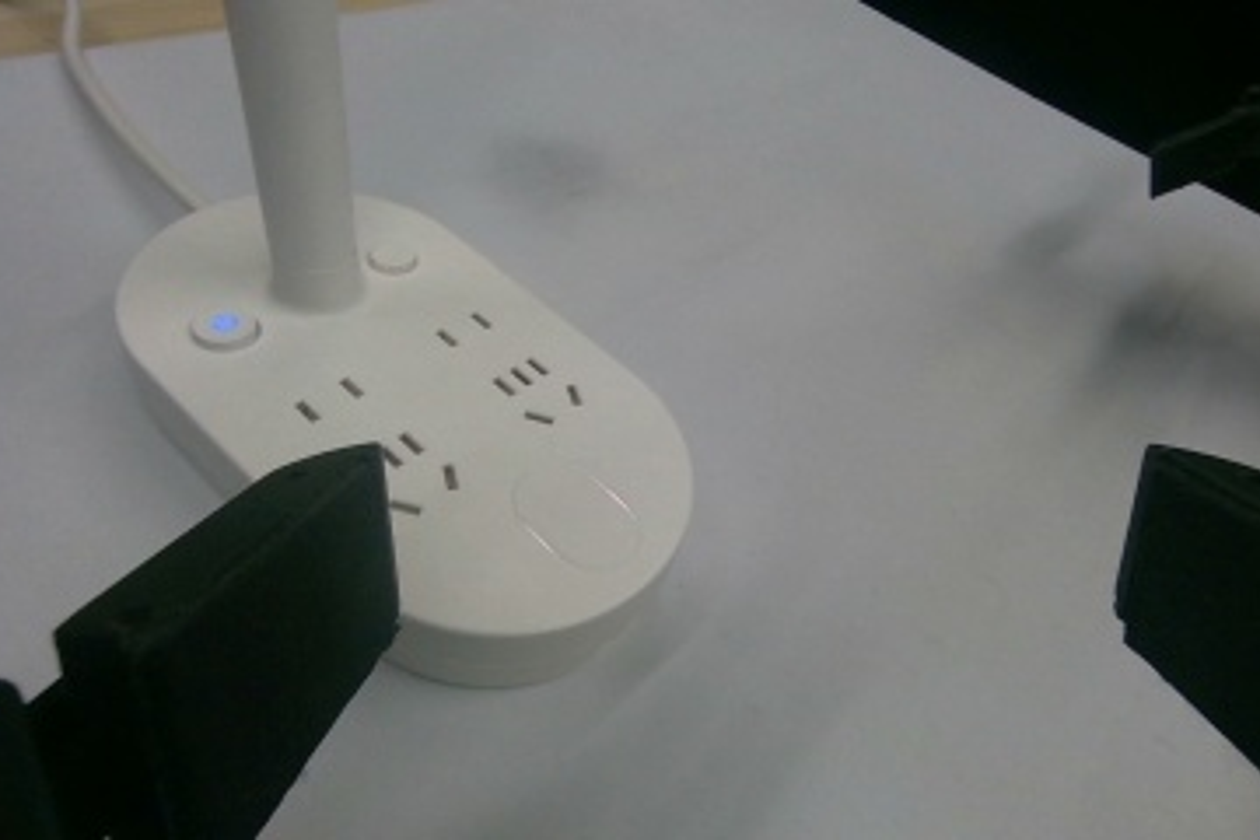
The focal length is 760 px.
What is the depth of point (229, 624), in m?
0.06
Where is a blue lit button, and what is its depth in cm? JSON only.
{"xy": [222, 327], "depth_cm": 20.0}
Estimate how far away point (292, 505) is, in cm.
7.3
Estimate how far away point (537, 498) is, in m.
0.19
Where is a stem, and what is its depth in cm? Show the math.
Pixel: (302, 159)
Endpoints: (255, 157), (349, 149)
Span in pixels = √((349 − 255)² + (157 − 149)²) = 94 px
True span ≈ 2.1 cm
Distance from the camera = focal length × true span / span in pixels = 760 × 2.1 / 94 = 17.0 cm
